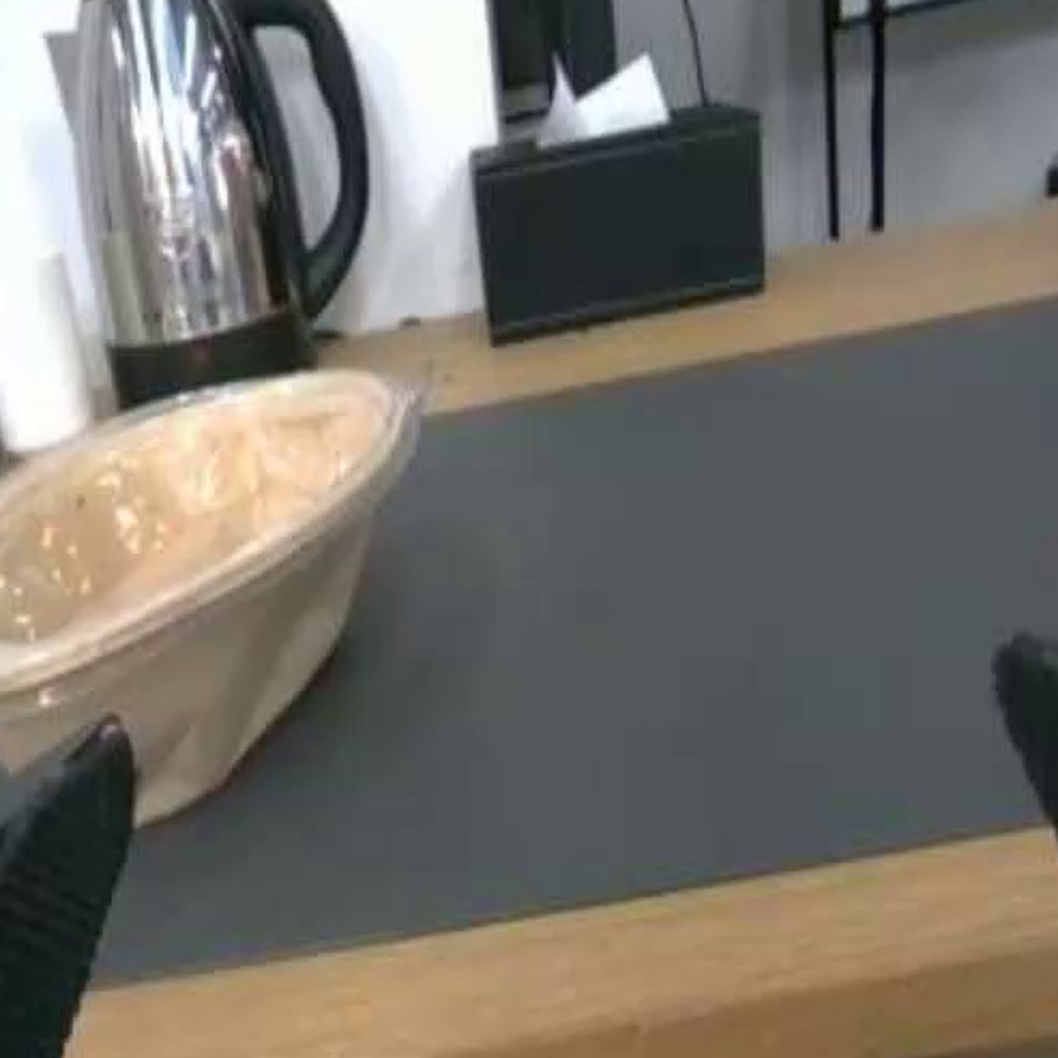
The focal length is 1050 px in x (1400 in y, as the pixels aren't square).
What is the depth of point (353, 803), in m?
0.310
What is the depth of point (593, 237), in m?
0.725
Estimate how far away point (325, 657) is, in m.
0.370
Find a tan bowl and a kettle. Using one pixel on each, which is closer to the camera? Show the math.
Tan bowl: at (189, 612), depth ≈ 27.3 cm
Kettle: at (211, 286), depth ≈ 71.2 cm
Compare the depths: 27.3 < 71.2
Answer: tan bowl
